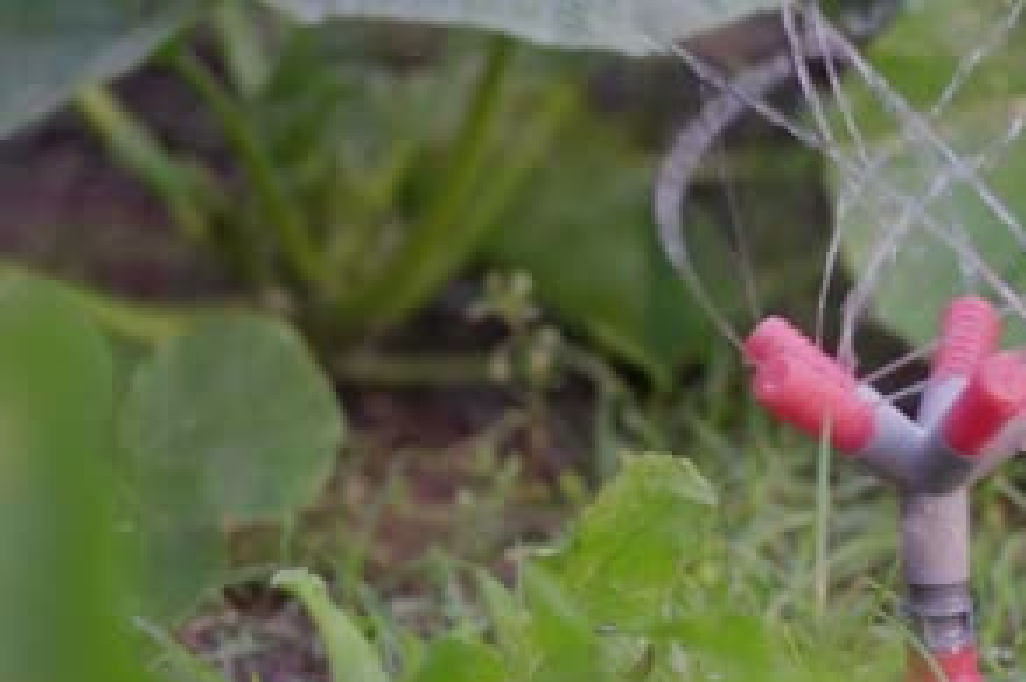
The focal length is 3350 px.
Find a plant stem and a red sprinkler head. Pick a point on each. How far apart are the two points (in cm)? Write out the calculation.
Plant stem: at (439, 211), depth ≈ 153.5 cm
Red sprinkler head: at (807, 386), depth ≈ 88.2 cm
Gap across the image ≈ 16.7 cm
Depth gap = 153.5 − 88.2 = 65.3 cm
Total distance = √(gap across the image² + depth gap²) = √(16.7² + 65.3²) = 67.4 cm
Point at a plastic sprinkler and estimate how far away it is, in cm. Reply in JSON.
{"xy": [940, 484], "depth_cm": 89.0}
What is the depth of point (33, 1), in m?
1.358
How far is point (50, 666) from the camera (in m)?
0.533
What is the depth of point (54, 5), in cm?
134.9
